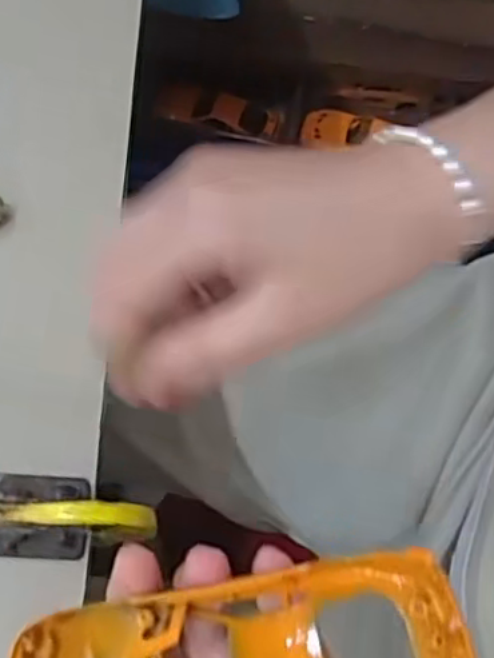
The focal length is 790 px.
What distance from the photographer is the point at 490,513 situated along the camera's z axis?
0.37m

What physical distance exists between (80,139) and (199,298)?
0.12 meters

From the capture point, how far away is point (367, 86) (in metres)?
0.81

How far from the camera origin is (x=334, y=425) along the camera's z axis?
0.44 meters

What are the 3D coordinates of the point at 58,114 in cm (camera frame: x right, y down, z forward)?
(-8.5, -9.7, 34.8)

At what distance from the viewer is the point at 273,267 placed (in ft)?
0.82

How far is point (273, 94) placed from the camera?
81.4 cm

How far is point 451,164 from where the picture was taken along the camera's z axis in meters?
0.26

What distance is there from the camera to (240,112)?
2.531ft

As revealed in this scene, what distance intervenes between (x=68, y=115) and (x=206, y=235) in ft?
0.45

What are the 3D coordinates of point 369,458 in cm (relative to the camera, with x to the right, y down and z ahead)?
(6.5, 7.0, 43.8)

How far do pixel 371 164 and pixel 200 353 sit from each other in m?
0.09

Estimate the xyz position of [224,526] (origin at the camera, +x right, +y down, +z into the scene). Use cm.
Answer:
(-1.4, 12.0, 48.6)

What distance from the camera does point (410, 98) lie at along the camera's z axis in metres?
0.82

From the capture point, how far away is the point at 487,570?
0.34 meters
